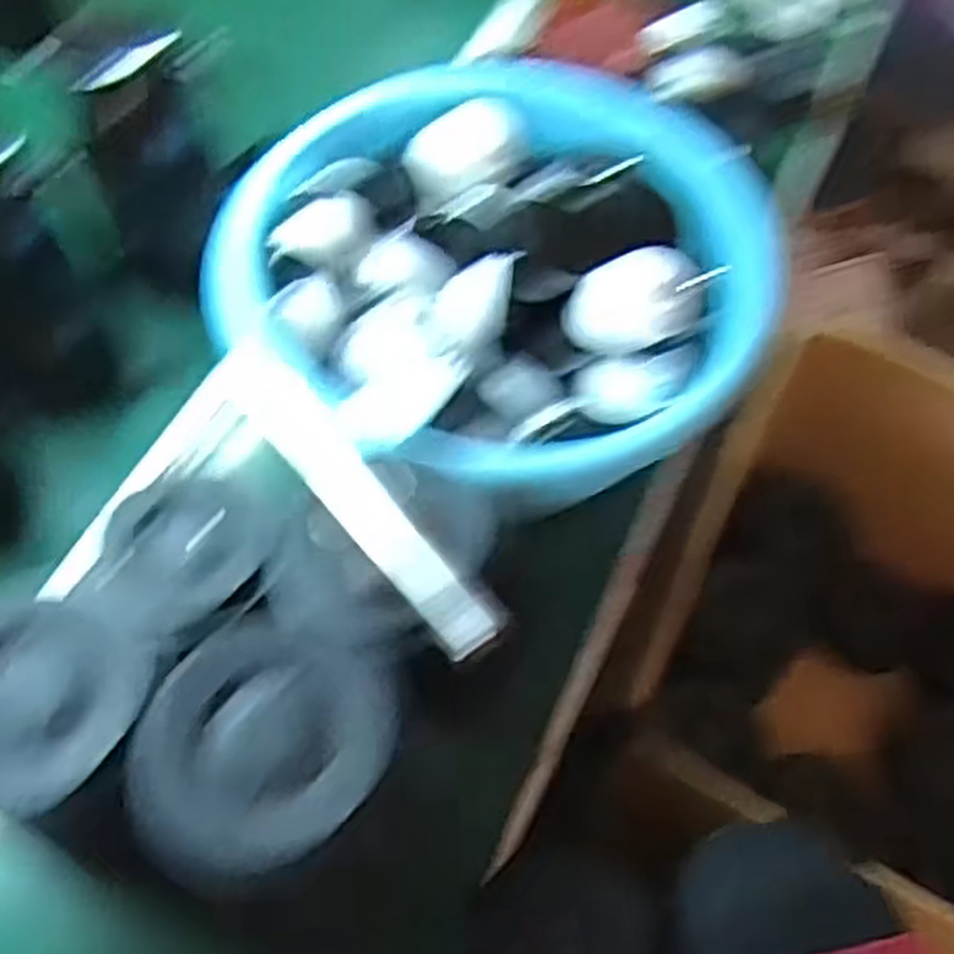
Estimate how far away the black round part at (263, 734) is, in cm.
47.5
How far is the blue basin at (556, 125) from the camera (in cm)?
74.1
